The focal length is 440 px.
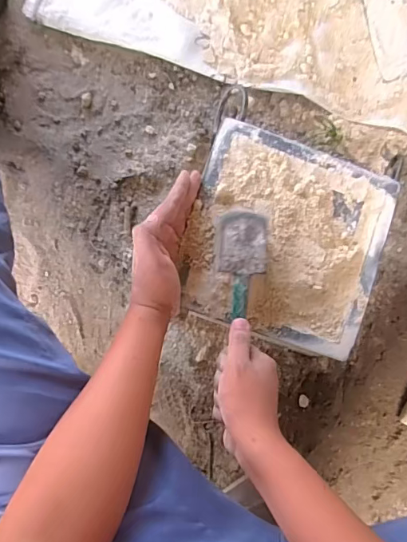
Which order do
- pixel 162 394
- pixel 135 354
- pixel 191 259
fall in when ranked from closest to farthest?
pixel 135 354 → pixel 191 259 → pixel 162 394

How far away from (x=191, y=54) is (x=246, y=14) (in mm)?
103

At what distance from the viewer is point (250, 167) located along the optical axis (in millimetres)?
564

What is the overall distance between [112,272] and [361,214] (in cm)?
35.4

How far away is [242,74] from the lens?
681 mm

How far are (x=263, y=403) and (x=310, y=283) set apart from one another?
175mm

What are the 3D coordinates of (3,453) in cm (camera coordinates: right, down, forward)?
(-17.5, 16.1, 37.4)

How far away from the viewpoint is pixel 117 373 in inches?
16.71

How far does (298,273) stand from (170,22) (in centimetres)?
40.8

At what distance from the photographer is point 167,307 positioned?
1.549 feet

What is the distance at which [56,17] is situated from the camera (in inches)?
26.35

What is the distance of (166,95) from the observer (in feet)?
2.237

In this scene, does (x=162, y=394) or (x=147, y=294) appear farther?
(x=162, y=394)

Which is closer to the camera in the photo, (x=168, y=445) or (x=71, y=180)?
(x=168, y=445)

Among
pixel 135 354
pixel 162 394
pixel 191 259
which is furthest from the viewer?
pixel 162 394

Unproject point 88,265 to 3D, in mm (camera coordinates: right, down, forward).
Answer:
(-170, -5, 662)

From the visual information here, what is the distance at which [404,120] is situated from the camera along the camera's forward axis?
703mm

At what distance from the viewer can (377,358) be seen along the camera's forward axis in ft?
2.225

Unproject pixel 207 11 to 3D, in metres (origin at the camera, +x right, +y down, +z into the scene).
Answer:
(0.005, -0.362, 0.676)

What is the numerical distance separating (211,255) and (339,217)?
0.168m

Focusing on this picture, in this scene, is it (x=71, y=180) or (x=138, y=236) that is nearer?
(x=138, y=236)

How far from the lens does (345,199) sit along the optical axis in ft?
1.873

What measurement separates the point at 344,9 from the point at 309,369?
1.774ft
